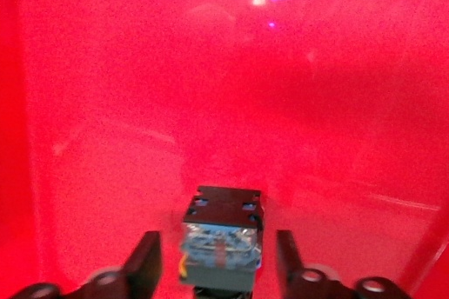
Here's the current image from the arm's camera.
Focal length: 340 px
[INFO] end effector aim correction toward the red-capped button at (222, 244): 0.1 inches to the right; 0.8 inches up
